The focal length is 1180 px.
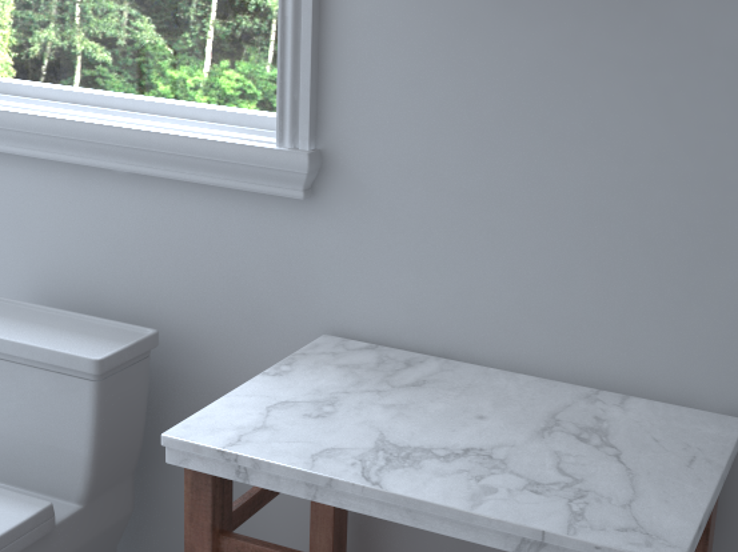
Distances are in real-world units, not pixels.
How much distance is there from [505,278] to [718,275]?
391mm

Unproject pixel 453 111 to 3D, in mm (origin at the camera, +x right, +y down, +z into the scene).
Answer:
(153, -299, 2134)

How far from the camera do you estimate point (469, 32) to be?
2.08 metres

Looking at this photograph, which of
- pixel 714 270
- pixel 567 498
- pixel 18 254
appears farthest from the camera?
pixel 18 254

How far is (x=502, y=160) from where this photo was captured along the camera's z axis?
212 centimetres

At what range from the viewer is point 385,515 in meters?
1.75

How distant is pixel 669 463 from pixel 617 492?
15cm

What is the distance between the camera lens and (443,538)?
2.37 metres

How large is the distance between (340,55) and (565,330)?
658 millimetres

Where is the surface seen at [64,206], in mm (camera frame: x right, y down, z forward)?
(-650, -151, 2589)

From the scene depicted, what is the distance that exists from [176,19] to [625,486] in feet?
42.8

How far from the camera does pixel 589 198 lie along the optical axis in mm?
2059

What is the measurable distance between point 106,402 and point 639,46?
122 cm

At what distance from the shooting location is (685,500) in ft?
5.66

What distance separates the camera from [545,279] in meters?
2.13

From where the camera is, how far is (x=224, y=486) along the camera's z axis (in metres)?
1.95

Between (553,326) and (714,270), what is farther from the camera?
(553,326)

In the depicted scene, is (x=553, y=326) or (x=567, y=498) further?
(x=553, y=326)

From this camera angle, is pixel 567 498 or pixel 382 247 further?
pixel 382 247

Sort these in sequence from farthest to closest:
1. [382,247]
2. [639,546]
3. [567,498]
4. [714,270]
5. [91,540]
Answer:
[91,540], [382,247], [714,270], [567,498], [639,546]

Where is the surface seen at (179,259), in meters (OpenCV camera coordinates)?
(-0.39, -0.04, 2.49)

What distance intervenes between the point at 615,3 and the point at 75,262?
131 cm

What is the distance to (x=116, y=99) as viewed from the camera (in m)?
2.51
